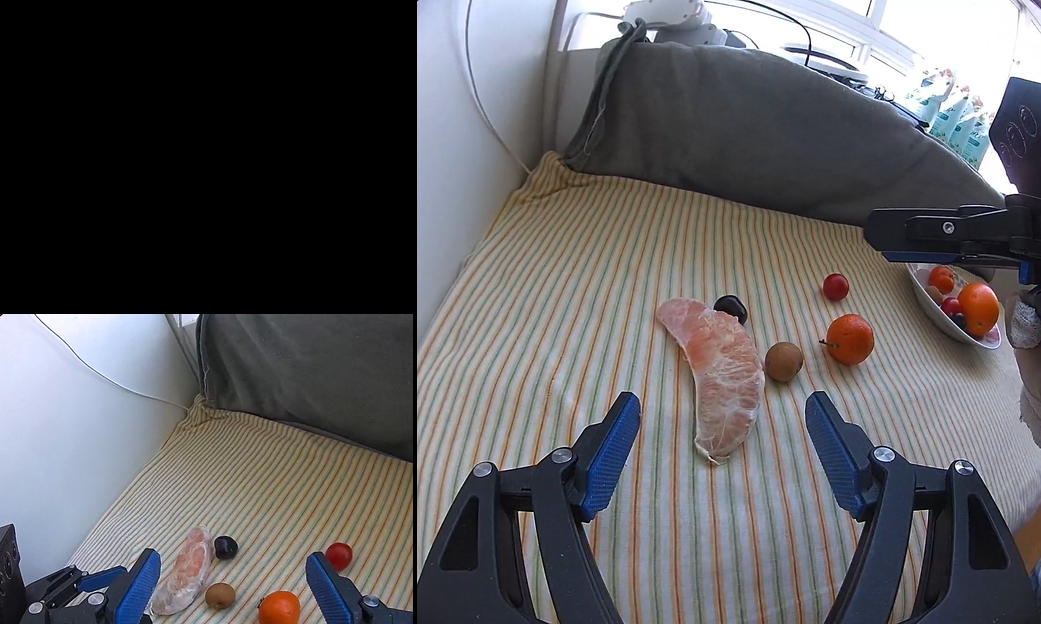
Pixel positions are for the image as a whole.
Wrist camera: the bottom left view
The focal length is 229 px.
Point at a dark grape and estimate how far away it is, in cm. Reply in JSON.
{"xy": [225, 548], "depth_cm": 22.5}
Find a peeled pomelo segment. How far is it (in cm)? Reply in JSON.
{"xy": [184, 582], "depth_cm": 19.9}
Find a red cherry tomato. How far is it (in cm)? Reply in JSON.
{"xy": [339, 556], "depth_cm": 17.3}
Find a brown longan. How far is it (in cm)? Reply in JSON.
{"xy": [220, 595], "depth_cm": 18.9}
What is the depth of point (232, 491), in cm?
28.3
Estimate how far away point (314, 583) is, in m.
0.100
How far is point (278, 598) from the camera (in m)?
0.159
